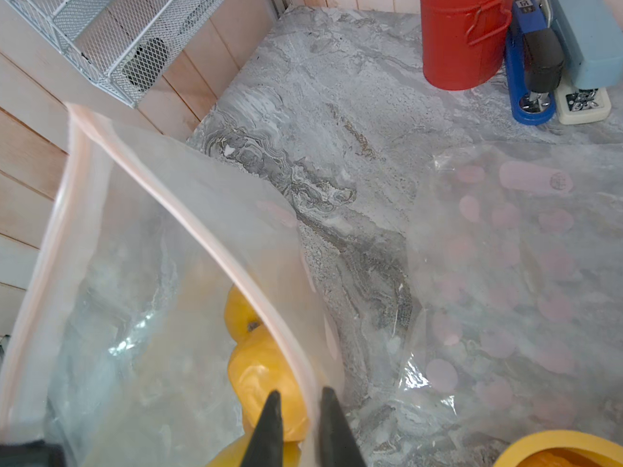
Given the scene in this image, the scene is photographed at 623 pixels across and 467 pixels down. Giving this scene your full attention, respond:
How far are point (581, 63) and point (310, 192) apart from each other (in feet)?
0.951

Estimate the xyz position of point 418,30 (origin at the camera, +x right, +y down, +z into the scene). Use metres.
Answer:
(0.154, -0.275, 0.460)

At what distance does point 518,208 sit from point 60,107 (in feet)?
1.941

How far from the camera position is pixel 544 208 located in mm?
310

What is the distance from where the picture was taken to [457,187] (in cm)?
34.7

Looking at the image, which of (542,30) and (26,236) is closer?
(542,30)

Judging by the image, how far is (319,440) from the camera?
0.081 meters

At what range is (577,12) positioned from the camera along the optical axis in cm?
31.6

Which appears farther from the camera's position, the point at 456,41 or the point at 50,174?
the point at 50,174

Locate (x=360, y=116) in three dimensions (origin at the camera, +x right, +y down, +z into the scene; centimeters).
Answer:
(6.6, -14.8, 43.2)

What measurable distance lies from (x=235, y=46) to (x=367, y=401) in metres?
0.603

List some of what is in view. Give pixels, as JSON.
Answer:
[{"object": "pink zip strip", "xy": [212, 252]}]

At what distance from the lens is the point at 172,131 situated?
22.74 inches

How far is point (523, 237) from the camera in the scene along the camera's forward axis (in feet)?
1.004

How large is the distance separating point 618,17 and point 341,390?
0.484 meters

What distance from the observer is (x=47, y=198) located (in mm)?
476

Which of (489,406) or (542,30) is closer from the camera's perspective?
(489,406)

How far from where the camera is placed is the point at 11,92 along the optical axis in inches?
15.60
